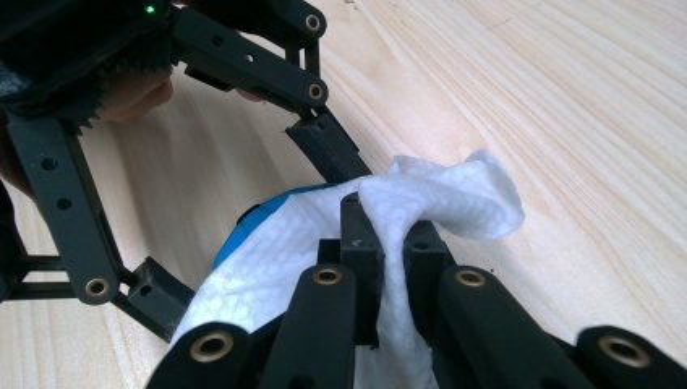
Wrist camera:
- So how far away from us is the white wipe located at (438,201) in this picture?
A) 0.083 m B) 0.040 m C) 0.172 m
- A
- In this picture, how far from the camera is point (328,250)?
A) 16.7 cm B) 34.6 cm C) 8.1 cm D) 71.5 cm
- C
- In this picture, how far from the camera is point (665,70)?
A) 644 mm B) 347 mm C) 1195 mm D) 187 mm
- D
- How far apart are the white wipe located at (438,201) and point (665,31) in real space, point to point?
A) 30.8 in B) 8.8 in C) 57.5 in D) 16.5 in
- B
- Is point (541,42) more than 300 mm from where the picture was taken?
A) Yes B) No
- B
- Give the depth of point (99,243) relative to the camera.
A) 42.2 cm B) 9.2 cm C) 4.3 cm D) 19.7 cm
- B
